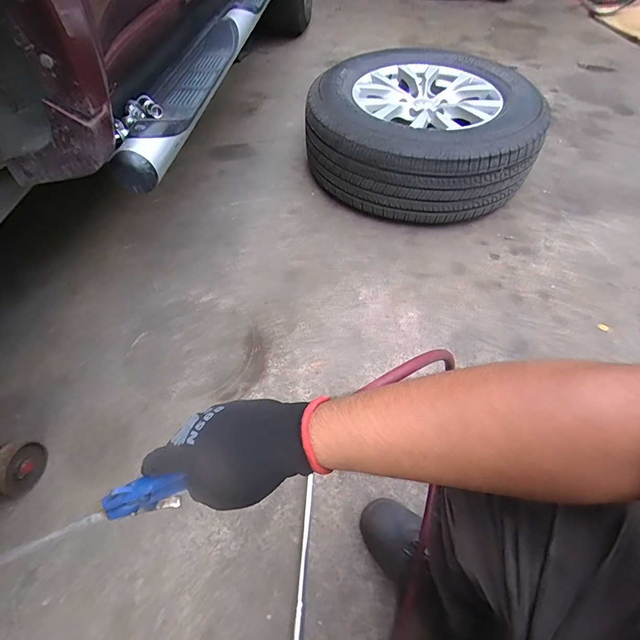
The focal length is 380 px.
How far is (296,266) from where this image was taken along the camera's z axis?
1.047 meters

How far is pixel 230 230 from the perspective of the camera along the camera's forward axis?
3.752ft

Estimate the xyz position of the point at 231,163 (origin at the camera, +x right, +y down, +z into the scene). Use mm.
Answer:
(-315, -560, 1350)

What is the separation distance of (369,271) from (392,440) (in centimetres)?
81.4

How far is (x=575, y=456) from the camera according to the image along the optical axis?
219 mm

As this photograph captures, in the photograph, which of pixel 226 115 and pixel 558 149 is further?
pixel 226 115

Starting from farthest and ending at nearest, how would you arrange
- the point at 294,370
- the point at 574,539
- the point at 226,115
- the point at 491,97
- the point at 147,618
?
1. the point at 226,115
2. the point at 491,97
3. the point at 294,370
4. the point at 147,618
5. the point at 574,539

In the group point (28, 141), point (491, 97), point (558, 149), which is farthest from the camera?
point (558, 149)

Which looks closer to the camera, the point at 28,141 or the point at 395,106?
the point at 28,141

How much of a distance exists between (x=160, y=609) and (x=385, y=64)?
1.522 meters

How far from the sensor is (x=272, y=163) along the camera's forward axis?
1.349 m

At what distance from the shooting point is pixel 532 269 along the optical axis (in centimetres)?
102.3

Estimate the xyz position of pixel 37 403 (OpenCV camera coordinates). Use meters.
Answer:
(-0.601, 0.178, 0.802)

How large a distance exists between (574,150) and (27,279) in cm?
172.9

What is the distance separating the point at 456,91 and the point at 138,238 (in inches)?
41.65

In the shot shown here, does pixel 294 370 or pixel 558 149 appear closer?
pixel 294 370

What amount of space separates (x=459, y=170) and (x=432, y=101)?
36.3cm

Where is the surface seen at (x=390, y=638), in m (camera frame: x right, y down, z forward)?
(0.108, 0.485, 0.574)

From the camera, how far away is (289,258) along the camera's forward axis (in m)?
1.068

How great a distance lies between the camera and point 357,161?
1022 mm

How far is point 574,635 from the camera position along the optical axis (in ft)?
0.932

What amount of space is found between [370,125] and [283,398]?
75.3 cm

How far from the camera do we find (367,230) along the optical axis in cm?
112.4
